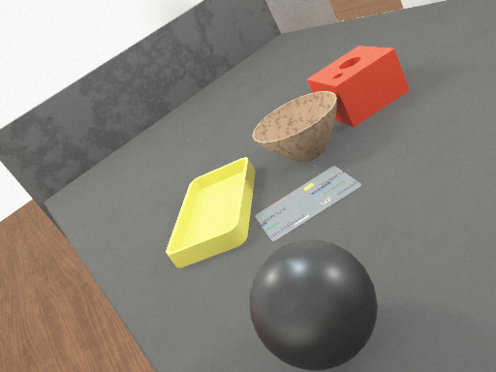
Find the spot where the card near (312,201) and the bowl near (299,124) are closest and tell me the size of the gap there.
Roughly 26 mm
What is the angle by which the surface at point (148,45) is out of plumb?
Roughly 0 deg
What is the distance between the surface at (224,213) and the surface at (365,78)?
Roughly 191 mm
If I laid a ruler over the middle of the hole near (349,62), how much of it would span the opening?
Roughly 24 mm
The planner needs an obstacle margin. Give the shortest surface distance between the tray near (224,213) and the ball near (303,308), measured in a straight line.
Roughly 117 mm
